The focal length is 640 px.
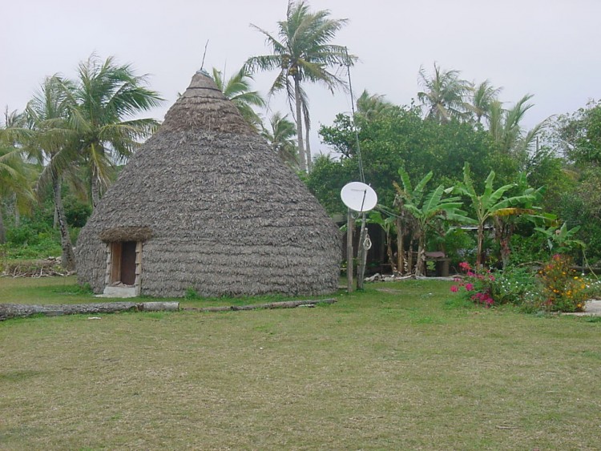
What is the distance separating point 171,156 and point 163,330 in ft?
21.5

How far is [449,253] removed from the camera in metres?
22.3

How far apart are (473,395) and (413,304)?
7.25 meters

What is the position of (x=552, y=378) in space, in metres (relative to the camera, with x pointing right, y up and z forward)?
(2.37, -1.44, 6.03)

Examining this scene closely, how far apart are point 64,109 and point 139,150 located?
25.4ft

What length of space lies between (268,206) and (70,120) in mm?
9535

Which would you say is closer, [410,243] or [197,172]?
[197,172]

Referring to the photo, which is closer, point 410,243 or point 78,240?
point 78,240

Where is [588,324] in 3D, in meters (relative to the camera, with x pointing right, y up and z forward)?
(4.18, -1.44, 9.30)

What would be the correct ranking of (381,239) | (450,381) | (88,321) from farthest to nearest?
(381,239)
(88,321)
(450,381)

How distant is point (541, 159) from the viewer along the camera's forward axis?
78.5ft

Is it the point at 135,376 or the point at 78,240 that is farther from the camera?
the point at 78,240

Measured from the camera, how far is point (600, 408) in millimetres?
5012

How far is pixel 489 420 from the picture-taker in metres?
4.78

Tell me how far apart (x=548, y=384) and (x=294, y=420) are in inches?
98.8

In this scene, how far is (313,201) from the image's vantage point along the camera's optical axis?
15.2m

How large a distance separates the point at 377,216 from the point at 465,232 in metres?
3.89

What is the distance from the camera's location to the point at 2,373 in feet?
21.0

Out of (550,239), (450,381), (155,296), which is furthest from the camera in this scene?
(550,239)

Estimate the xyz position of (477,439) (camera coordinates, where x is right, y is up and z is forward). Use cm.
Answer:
(120, -145, 436)

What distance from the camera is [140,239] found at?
1409 centimetres

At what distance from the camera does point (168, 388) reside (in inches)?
226

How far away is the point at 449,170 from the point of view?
819 inches
